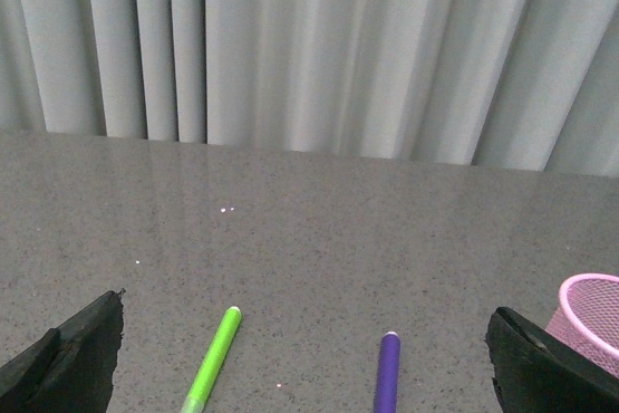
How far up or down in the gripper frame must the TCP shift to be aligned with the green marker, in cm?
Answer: down 21.3 cm
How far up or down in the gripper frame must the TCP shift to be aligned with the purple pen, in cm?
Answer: down 22.0 cm
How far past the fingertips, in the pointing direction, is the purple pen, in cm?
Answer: about 15.3 cm
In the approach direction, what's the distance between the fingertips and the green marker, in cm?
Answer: about 15.9 cm
